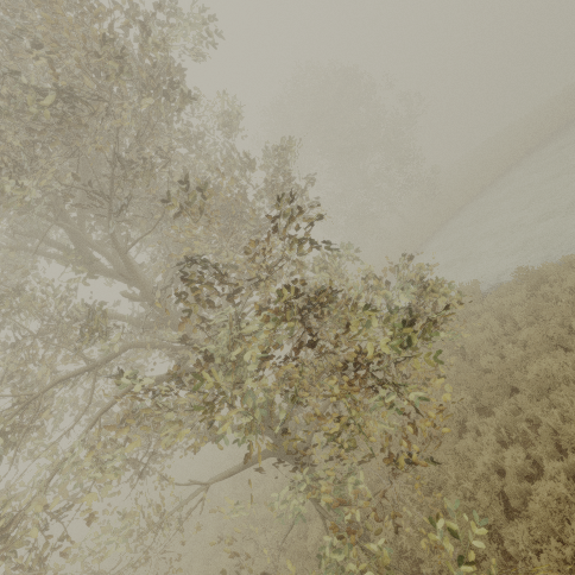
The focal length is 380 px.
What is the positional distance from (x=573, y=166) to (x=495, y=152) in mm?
17272

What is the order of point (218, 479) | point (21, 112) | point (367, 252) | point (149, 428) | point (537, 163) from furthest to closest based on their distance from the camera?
point (367, 252) > point (537, 163) > point (218, 479) > point (21, 112) > point (149, 428)

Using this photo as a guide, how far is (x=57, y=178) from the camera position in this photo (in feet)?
19.0

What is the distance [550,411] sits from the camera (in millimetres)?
7992

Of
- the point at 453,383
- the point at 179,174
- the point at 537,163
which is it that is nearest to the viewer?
the point at 179,174

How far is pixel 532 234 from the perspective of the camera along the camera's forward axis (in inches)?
636

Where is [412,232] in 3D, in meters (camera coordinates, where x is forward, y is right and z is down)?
(31.65, 10.64, -4.83)

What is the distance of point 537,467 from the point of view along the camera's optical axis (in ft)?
24.5

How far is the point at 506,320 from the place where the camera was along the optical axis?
11827 millimetres

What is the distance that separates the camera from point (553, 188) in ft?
61.1

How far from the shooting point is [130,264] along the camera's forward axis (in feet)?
24.8

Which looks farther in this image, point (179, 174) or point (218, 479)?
point (179, 174)

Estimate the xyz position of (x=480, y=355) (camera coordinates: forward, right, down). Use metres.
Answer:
(10.46, 5.25, 1.79)

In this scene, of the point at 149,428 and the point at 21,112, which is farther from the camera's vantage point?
the point at 21,112

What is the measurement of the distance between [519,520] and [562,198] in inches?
620

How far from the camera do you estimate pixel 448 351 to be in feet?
39.8

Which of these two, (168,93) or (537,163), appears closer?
(168,93)

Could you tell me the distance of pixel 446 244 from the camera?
940 inches

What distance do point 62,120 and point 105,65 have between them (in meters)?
0.98

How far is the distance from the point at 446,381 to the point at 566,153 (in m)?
18.3
